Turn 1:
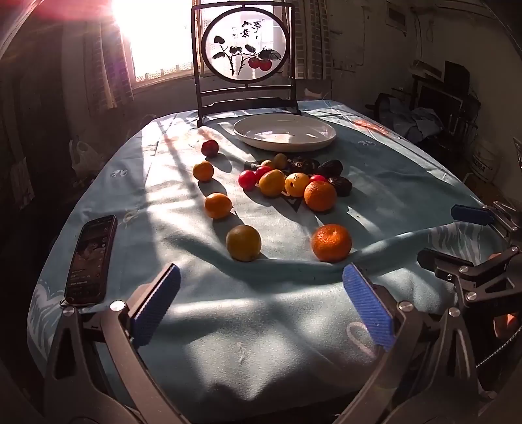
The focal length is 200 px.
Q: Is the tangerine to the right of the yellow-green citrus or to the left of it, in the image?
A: Right
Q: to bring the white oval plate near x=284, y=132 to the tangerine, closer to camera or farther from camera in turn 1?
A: Closer
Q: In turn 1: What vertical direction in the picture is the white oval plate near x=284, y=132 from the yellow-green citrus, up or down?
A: Up
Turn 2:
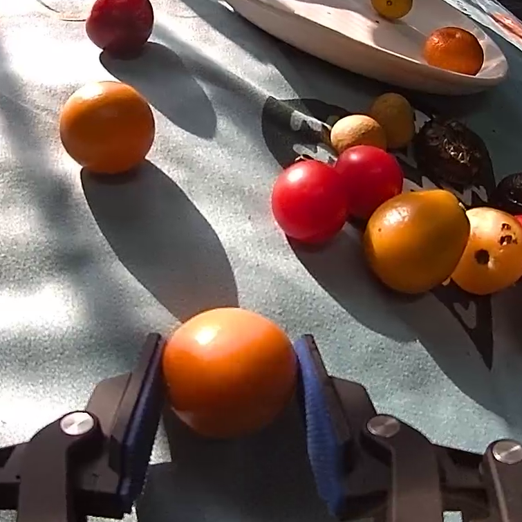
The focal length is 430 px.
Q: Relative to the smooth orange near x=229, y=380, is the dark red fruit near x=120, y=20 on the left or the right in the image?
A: Left
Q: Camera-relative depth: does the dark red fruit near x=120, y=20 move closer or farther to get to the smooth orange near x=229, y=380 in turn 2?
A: Closer
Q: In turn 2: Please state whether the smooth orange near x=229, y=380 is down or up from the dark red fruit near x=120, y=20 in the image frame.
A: Down
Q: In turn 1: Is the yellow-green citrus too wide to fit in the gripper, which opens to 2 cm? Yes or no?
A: Yes
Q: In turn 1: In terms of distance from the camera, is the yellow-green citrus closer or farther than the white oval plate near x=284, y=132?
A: Closer
